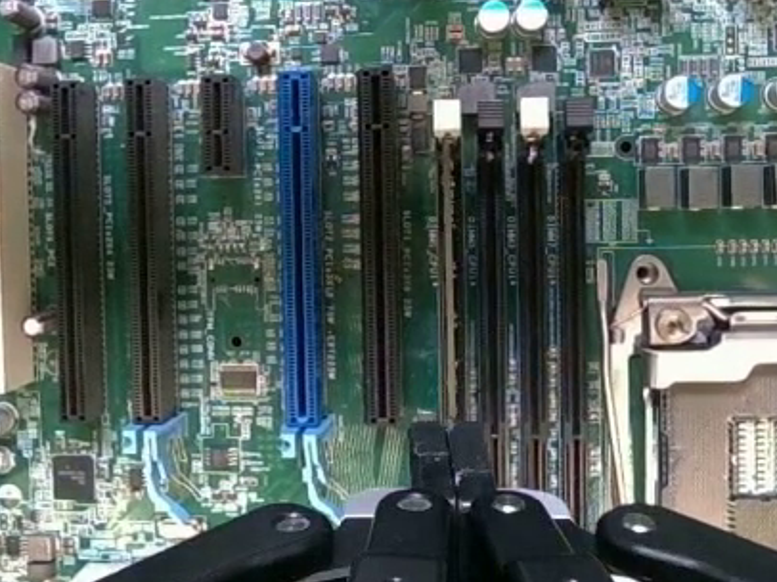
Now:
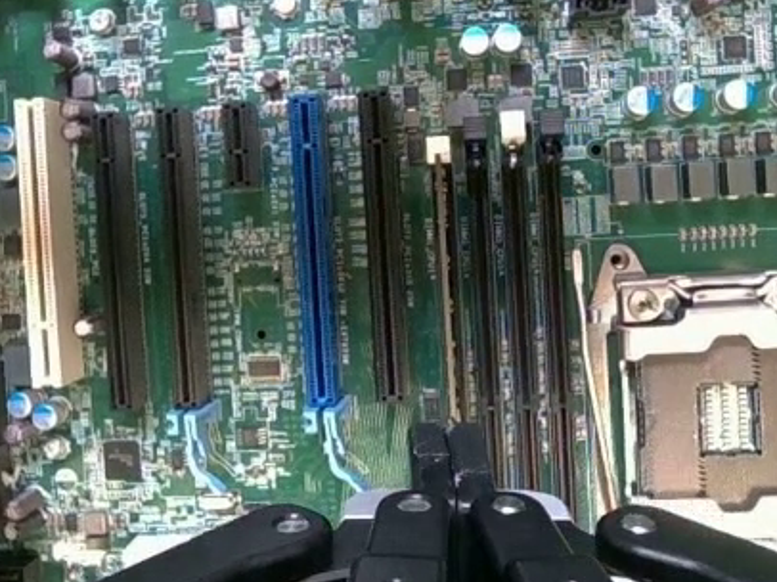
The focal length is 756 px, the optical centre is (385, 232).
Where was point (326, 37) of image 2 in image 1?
[323, 6]
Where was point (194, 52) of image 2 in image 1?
[172, 18]
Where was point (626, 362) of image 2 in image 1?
[651, 390]
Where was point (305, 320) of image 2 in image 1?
[287, 327]
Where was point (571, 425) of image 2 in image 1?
[584, 459]
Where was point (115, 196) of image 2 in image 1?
[75, 177]
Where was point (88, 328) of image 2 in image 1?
[39, 327]
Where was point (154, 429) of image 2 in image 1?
[111, 444]
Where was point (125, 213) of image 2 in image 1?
[86, 197]
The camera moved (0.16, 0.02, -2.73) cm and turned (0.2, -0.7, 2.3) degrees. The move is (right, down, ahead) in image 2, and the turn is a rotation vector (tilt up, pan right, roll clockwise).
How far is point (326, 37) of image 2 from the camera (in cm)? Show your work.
In image 1: (323, 6)
Lens distortion: small
With the camera's turn undone = (323, 6) rotated by (-0.2, 0.7, -2.3) degrees = (323, 12)
Parallax in y = 12 - 37 = -25 px
Pixels from centre = 12 - 232 = -220 px
Depth = (focal length * move down - pixels from centre * move ahead) / parallax = (756 * 0.02 - (-220) * (-2.73)) / (-25) = (15.12 - 600.6) / (-25) = -585.48 / (-25) = 23.4 cm
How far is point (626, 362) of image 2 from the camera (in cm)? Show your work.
In image 1: (651, 390)
Lens distortion: small
With the camera's turn undone = (651, 390) rotated by (-0.2, 0.7, -2.3) degrees = (668, 382)
Parallax in x = 668 - 626 = 42 px
Pixels from centre = 668 - 385 = 283 px
Depth = (focal length * move right - pixels from centre * move ahead) / parallax = (756 * 0.16 - 283 * (-2.73)) / 42 = (120.96 - (-772.59)) / 42 = 893.55 / 42 = 21.3 cm
